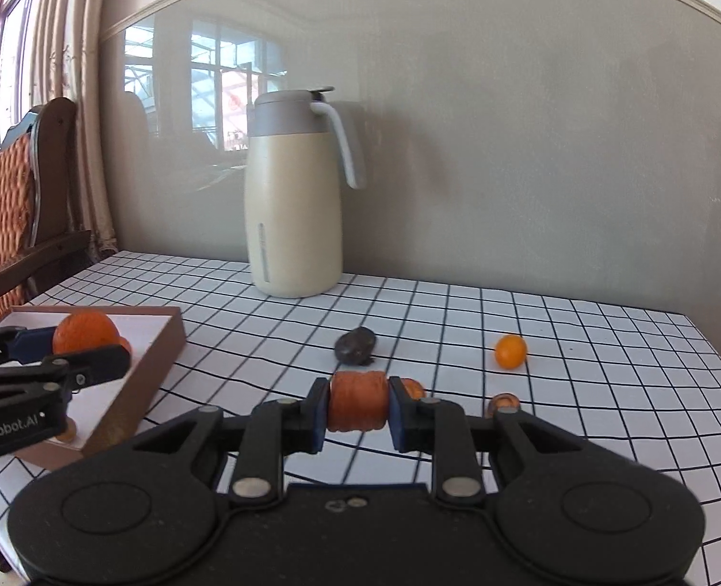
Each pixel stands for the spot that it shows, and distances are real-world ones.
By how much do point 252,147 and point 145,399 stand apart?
322 mm

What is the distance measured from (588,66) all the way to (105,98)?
956 millimetres

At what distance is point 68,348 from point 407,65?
50.9 cm

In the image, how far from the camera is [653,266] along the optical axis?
427 mm

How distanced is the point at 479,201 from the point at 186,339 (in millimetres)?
432

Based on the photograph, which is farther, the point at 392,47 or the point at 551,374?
the point at 392,47

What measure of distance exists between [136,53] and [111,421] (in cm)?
74.6

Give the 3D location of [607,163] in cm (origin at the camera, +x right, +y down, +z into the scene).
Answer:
(35.7, -19.0, 40.1)

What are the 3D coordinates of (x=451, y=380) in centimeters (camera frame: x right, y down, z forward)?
(8.6, 8.2, 32.0)

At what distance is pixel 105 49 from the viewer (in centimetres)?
52.8

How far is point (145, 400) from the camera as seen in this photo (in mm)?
267

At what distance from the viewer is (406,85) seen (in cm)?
44.5

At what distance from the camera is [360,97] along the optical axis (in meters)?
0.471

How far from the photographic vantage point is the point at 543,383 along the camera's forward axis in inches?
12.08

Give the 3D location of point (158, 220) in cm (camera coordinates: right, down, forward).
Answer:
(-43.3, -15.8, 66.7)

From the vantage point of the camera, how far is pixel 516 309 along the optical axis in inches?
17.53

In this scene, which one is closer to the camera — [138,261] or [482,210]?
[482,210]

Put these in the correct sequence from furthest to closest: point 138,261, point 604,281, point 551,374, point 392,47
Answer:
point 138,261 > point 604,281 > point 392,47 > point 551,374

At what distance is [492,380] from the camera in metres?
0.316

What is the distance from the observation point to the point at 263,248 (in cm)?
44.3

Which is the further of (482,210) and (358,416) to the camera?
(482,210)

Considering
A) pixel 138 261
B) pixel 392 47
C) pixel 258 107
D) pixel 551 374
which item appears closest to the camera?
pixel 551 374

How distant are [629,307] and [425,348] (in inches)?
14.21
